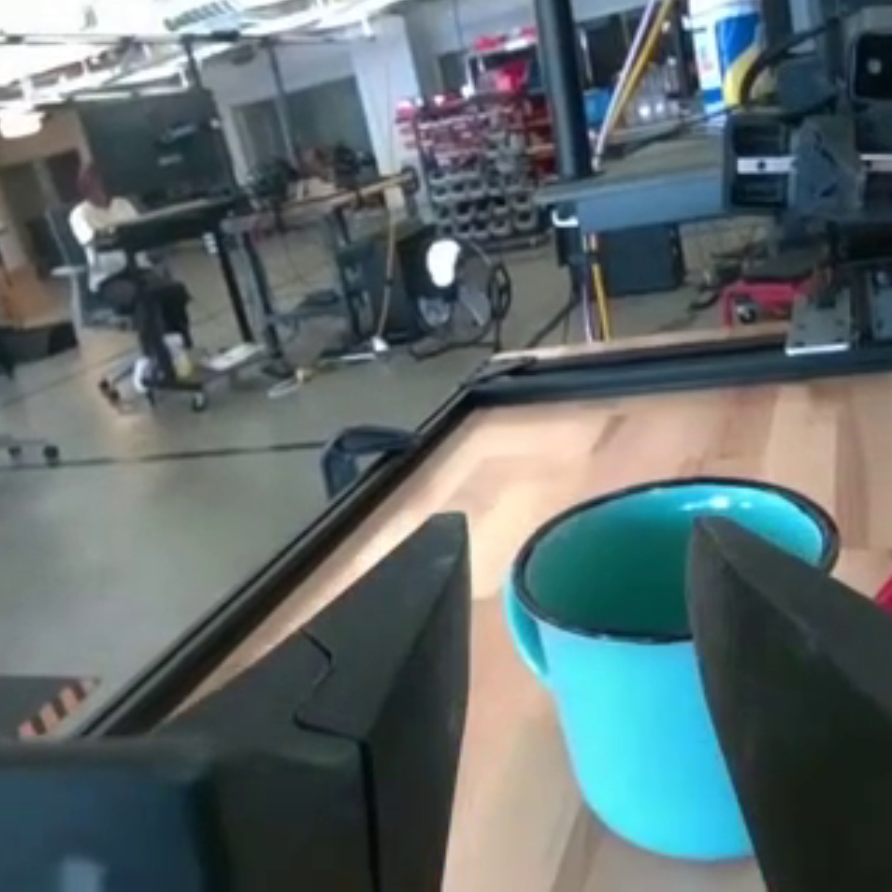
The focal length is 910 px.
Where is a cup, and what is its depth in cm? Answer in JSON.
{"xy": [646, 654], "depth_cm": 28.1}
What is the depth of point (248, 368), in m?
4.463
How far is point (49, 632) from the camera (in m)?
2.467
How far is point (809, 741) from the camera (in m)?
0.074
